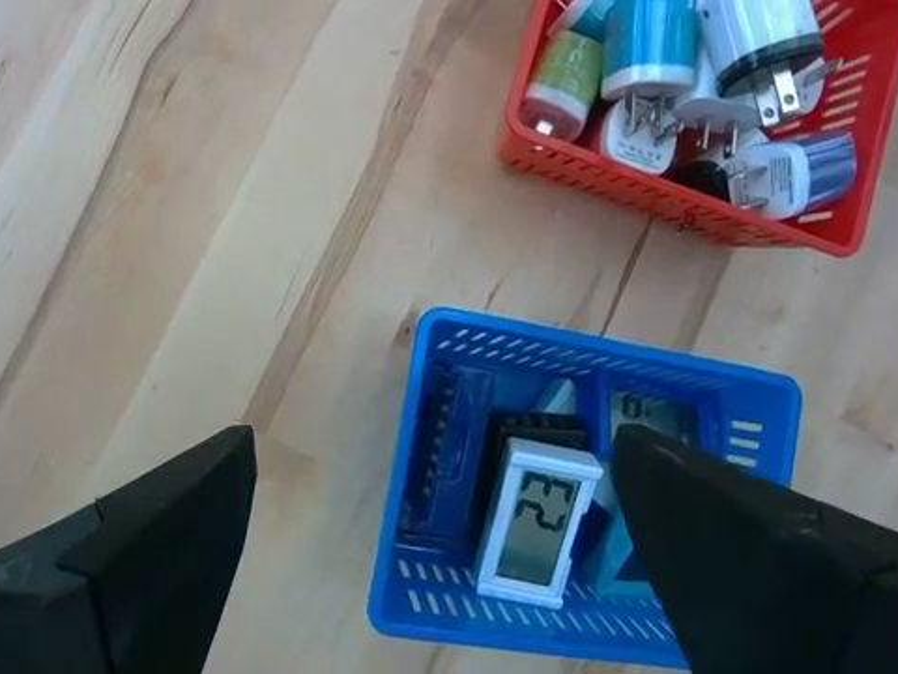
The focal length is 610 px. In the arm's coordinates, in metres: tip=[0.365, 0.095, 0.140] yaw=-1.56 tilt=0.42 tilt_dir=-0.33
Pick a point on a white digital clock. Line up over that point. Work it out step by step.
White digital clock: pixel (550, 474)
Spot straight below the gripper: (356, 402)
Error right in the picture ≈ 0.070 m
Error up in the picture ≈ -0.026 m
Picture right, in the arm's axes = (cos(yaw), sin(yaw)) = (cos(-1.56), sin(-1.56)) = (0.011, -1.000)
Picture up, in the arm's axes = (-sin(yaw), cos(yaw)) = (1.000, 0.011)
Move = error right · picture right + error up · picture up = 0.070 · (0.011, -1.000) + (-0.026) · (1.000, 0.011) = (-0.025, -0.070) m
Target = tip + move = (0.365, 0.095) + (-0.025, -0.070) = (0.340, 0.025) m
Length of the move = √((-0.025)² + (-0.070)²) = 0.074 m
Lined up before moving (within 0.02 m)? 0.074 ≥ 0.02, so no
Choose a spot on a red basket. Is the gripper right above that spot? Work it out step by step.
Red basket: pixel (867, 38)
Spot straight below the gripper: (356, 402)
Error right in the picture ≈ 0.215 m
Error up in the picture ≈ 0.154 m
Picture right, in the arm's axes = (cos(yaw), sin(yaw)) = (cos(-1.56), sin(-1.56)) = (0.011, -1.000)
Picture up, in the arm's axes = (-sin(yaw), cos(yaw)) = (1.000, 0.011)
Move = error right · picture right + error up · picture up = 0.215 · (0.011, -1.000) + 0.154 · (1.000, 0.011) = (0.156, -0.213) m
Target = tip + move = (0.365, 0.095) + (0.156, -0.213) = (0.521, -0.118) m
Length of the move = √(0.156² + (-0.213)²) = 0.264 m
Lined up (within 0.02 m)? 0.264 ≥ 0.02, so no
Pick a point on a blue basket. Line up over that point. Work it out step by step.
Blue basket: pixel (500, 354)
Spot straight below the gripper: (356, 402)
Error right in the picture ≈ 0.059 m
Error up in the picture ≈ 0.020 m
Picture right, in the arm's axes = (cos(yaw), sin(yaw)) = (cos(-1.56), sin(-1.56)) = (0.011, -1.000)
Picture up, in the arm's axes = (-sin(yaw), cos(yaw)) = (1.000, 0.011)
Move = error right · picture right + error up · picture up = 0.059 · (0.011, -1.000) + 0.020 · (1.000, 0.011) = (0.021, -0.059) m
Target = tip + move = (0.365, 0.095) + (0.021, -0.059) = (0.386, 0.036) m
Length of the move = √(0.021² + (-0.059)²) = 0.063 m
Lined up before moving (within 0.02 m)? 0.063 ≥ 0.02, so no
